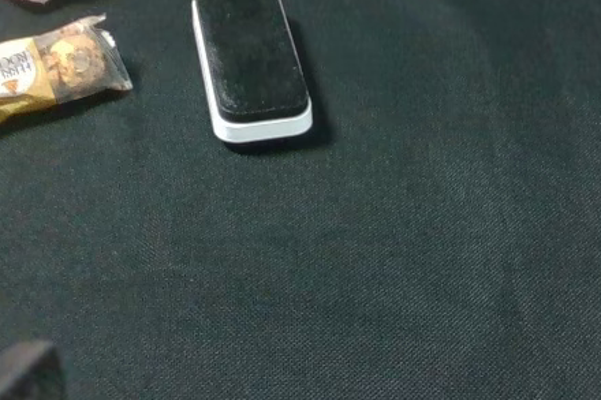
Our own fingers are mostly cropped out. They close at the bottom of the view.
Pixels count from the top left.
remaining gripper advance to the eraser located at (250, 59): 395 mm
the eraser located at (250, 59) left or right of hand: left
